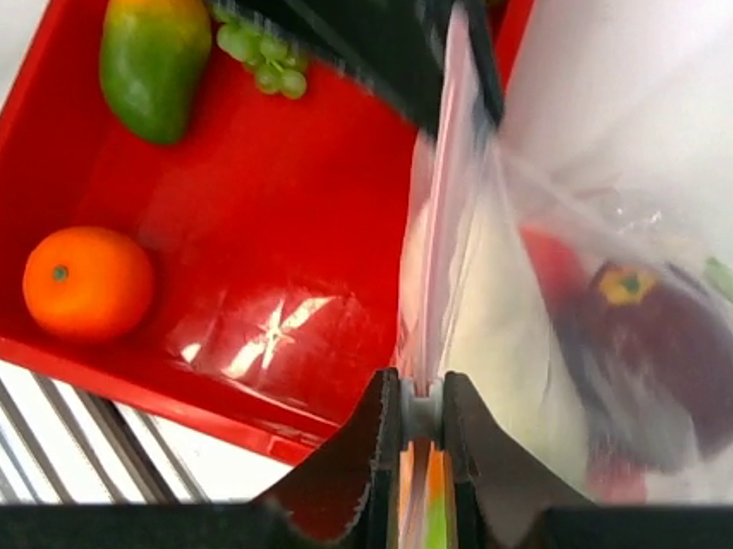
Find the distance between pixel (484, 127) and the camera. (Unit: inches)
Answer: 6.1
What distance separates pixel (356, 69) from pixel (318, 482) in inches?
Answer: 4.0
Can you tell if pixel (167, 203) is closer to the camera than pixel (356, 69)? Yes or no?
Answer: No.
Depth to pixel (496, 455), please. (Unit: inches)
Answer: 3.7
which is deeper pixel (187, 445) or pixel (220, 410)
Answer: pixel (187, 445)
Looking at this photo, what's the depth of pixel (318, 482) in inches?
Answer: 3.4
